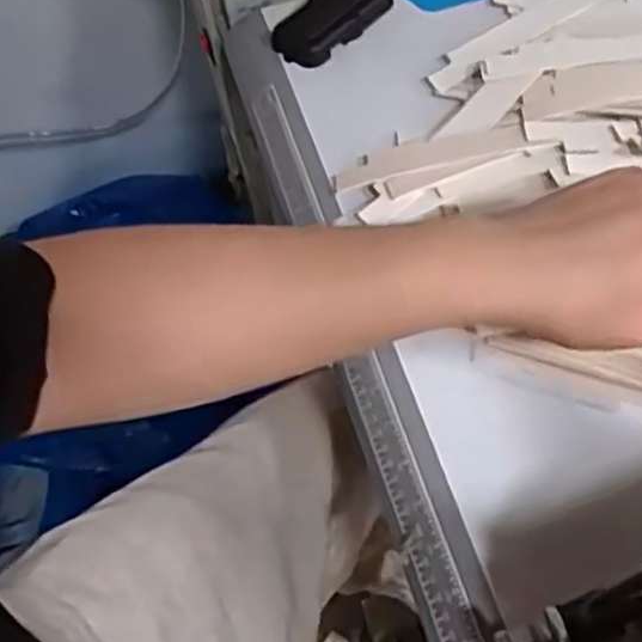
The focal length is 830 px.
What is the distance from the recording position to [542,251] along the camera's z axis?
0.378 metres

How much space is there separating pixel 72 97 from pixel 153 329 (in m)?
0.879

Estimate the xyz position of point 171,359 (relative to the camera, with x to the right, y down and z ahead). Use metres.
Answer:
(-0.067, 0.016, 0.389)

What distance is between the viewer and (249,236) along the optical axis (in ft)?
1.305

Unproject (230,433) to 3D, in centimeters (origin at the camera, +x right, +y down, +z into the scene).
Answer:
(-6.8, 8.4, 66.2)

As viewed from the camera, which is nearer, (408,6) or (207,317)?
(207,317)

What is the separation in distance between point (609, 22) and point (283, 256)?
1.332ft

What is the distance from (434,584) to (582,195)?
0.228m

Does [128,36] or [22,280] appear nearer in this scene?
[22,280]

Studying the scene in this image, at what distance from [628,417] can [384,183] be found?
0.226 m

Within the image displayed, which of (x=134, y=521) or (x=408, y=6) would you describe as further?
(x=408, y=6)

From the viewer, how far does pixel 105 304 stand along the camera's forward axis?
0.375 metres

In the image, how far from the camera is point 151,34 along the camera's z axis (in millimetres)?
1087

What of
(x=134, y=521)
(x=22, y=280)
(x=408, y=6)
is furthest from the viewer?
(x=408, y=6)

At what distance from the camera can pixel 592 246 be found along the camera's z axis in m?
0.378

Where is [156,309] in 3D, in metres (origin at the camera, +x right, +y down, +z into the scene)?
(-0.072, -0.007, 0.378)

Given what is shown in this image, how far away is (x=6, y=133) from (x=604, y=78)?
2.865 ft

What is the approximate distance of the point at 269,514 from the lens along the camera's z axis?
2.027ft

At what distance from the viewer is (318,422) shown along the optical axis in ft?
2.211

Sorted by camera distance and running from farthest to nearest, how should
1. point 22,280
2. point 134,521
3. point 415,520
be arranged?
point 134,521, point 415,520, point 22,280

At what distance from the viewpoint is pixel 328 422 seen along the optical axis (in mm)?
677

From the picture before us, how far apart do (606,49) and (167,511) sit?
0.463m

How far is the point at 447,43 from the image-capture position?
2.083 feet
